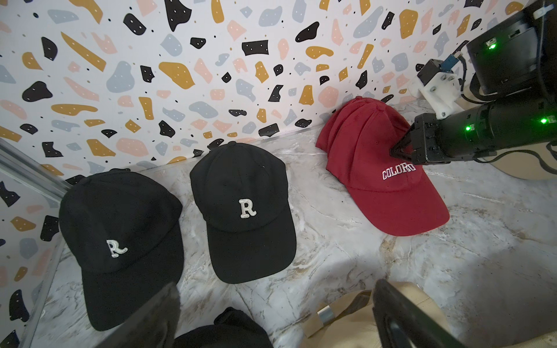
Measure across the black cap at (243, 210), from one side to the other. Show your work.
Real size ~ 16.3 cm
Opposite edges: (205, 220), (287, 199)
Size in pixels = sqrt((287 - 205)**2 + (220 - 199)**2) = 85 px
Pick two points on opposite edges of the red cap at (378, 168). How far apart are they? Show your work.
Real size ~ 27.4 cm
Opposite edges: (348, 102), (408, 235)
Size in pixels = sqrt((408 - 348)**2 + (235 - 102)**2) = 146 px
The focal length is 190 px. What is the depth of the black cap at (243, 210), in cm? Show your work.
Depth = focal length * real size / size in pixels = 190 * 16.3 / 85 = 36.4 cm
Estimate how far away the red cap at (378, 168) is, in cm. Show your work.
Depth = focal length * real size / size in pixels = 190 * 27.4 / 146 = 35.7 cm
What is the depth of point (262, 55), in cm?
38.8
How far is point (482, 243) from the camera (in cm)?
33.3
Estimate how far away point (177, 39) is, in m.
0.33
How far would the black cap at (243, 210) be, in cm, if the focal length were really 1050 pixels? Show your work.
Depth = focal length * real size / size in pixels = 1050 * 16.3 / 85 = 201.4 cm
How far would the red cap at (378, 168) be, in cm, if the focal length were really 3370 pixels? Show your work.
Depth = focal length * real size / size in pixels = 3370 * 27.4 / 146 = 632.5 cm
